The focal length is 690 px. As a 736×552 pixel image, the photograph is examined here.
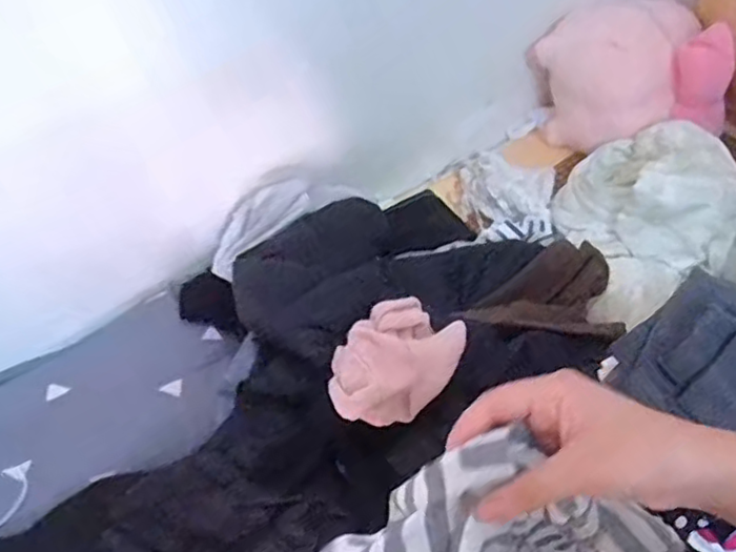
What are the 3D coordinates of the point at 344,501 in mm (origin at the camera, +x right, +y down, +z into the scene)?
(-31, 312, 942)

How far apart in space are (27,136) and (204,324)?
605 millimetres

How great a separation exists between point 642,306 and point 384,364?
18.95 inches

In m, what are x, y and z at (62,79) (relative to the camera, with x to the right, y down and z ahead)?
(-0.579, -0.368, 1.629)

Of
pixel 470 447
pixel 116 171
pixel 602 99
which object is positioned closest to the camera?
pixel 470 447

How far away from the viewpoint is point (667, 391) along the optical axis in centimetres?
69.6

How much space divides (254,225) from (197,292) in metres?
0.157

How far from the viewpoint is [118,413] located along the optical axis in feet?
4.074

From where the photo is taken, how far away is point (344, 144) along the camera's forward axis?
1.723 metres

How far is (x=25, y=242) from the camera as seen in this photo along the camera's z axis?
1.694m

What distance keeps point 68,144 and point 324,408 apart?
0.937 m

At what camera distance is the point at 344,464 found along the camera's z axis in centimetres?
97.8

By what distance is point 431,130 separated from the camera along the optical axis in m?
1.693

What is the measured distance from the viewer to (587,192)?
1.423 m

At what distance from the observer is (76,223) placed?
1.708 meters

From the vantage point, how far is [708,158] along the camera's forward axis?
133.4cm

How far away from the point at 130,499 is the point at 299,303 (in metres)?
0.377

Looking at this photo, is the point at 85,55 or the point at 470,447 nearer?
the point at 470,447

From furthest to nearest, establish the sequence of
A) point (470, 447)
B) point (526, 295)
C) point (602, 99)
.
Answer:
point (602, 99) > point (526, 295) > point (470, 447)

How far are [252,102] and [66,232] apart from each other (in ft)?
1.620

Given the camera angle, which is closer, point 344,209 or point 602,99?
point 344,209

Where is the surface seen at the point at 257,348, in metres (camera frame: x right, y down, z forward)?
(-0.170, 0.125, 1.179)

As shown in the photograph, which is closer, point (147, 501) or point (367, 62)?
point (147, 501)
